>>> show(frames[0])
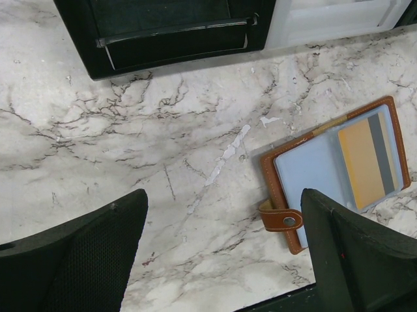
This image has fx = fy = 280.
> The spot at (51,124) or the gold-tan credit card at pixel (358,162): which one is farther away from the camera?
gold-tan credit card at pixel (358,162)
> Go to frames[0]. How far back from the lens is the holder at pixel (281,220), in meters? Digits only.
0.227
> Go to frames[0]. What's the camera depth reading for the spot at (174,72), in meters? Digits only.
0.223
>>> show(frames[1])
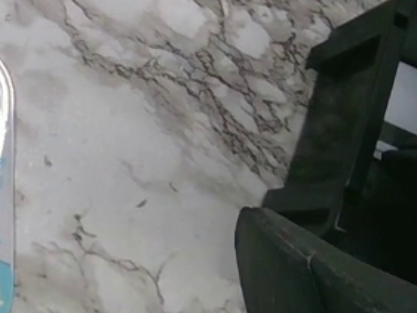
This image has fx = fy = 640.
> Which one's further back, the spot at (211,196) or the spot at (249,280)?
spot at (211,196)
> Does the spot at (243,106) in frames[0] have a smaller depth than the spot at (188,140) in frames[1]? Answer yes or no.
yes
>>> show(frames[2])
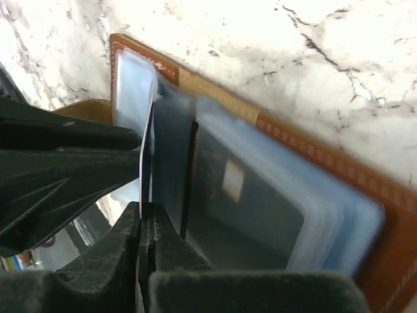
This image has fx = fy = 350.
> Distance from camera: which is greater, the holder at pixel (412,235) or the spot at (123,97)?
spot at (123,97)
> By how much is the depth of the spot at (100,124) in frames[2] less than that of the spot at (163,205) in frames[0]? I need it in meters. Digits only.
0.077
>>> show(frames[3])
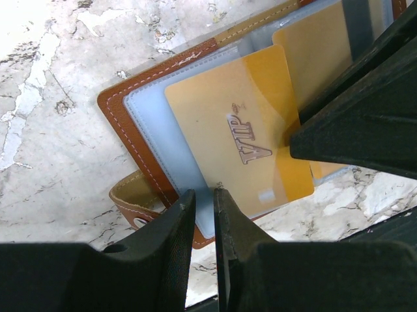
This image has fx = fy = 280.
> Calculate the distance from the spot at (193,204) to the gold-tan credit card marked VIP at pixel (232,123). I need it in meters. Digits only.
0.043
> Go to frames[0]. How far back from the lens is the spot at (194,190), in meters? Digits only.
0.240
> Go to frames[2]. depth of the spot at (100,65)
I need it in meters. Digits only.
0.203
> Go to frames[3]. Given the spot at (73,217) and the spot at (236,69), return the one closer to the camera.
spot at (236,69)
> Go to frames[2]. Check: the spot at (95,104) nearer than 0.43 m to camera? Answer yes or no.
yes
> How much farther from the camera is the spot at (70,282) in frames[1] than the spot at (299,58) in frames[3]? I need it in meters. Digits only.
0.196
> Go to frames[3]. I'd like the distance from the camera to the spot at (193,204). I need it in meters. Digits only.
0.136
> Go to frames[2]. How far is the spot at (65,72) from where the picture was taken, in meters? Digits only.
0.256
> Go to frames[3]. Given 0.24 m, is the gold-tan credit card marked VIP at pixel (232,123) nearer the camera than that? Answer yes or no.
yes
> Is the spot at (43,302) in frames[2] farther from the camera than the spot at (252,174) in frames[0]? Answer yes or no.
no
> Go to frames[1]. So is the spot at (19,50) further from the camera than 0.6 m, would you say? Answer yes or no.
no
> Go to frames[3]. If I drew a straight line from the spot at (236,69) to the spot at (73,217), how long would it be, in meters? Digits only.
0.108
